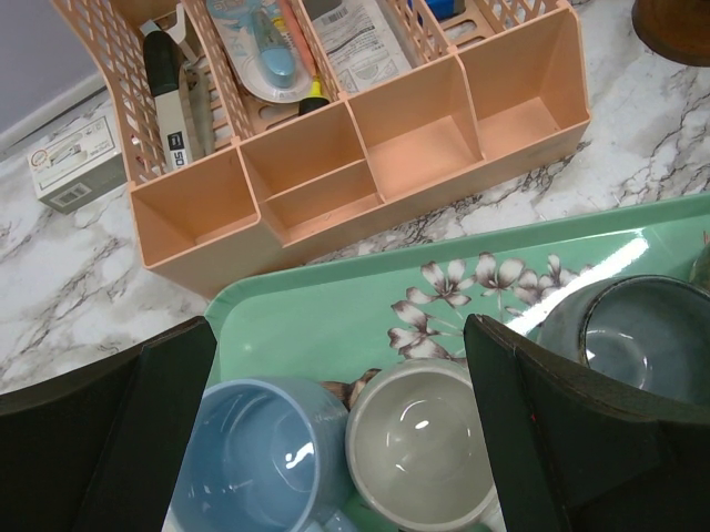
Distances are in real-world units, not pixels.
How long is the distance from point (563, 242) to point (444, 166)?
0.345 feet

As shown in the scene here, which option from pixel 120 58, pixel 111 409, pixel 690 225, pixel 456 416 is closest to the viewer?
pixel 111 409

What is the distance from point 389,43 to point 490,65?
4.46 inches

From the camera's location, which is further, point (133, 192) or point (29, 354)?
point (29, 354)

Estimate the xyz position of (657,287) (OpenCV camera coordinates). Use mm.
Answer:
(161, 8, 233)

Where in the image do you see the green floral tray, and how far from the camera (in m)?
(323, 311), 0.336 m

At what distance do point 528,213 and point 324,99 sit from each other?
0.198m

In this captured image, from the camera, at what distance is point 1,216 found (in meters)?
0.424

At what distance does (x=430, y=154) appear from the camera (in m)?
0.339

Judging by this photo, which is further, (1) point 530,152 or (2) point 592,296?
(1) point 530,152

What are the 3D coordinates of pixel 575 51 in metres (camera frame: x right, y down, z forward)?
(0.150, -0.153, 0.298)

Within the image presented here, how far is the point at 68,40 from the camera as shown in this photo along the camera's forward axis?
1.422 ft

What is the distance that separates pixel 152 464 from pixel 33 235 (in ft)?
1.340

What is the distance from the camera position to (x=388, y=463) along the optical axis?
275 mm

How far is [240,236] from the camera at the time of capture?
0.927ft

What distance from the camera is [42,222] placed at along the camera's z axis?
41.3cm

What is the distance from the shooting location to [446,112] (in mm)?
338

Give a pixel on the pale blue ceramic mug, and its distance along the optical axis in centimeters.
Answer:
[261,454], 31.0 centimeters

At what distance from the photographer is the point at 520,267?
32.2 cm
